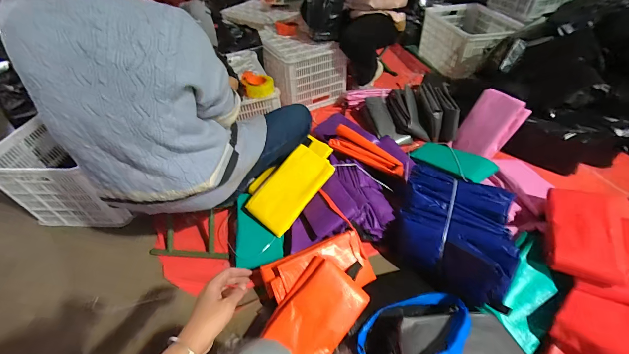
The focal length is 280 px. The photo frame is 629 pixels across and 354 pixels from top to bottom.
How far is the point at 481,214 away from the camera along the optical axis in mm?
865

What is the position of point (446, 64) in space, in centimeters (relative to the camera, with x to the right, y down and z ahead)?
(86.5, -73.8, 182.3)

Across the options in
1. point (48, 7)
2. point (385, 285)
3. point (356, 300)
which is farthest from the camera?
point (385, 285)

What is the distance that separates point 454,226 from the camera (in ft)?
2.770

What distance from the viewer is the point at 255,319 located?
0.860m

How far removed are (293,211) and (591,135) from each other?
1274mm

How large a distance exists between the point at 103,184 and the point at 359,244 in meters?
0.700

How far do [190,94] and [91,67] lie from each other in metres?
0.166

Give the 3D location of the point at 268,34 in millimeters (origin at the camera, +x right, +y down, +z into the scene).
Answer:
(-261, -818, 1599)

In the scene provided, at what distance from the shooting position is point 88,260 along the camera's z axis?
3.651 feet

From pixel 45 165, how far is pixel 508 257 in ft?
5.523

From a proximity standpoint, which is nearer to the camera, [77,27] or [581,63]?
[77,27]

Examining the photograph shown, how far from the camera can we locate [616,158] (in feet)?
4.141

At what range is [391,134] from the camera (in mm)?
1439

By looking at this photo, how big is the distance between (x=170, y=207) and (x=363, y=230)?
0.579 meters

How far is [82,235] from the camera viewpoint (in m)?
1.151

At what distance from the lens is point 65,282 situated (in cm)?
106.0

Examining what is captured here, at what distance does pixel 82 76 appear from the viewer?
1.624ft

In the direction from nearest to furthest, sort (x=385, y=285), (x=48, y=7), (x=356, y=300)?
(x=48, y=7) < (x=356, y=300) < (x=385, y=285)

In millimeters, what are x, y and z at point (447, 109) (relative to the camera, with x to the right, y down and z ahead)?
(611, -310, 1279)

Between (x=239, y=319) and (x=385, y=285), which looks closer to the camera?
(x=239, y=319)

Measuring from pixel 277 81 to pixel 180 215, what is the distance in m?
0.916

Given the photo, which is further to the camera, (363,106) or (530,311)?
(363,106)
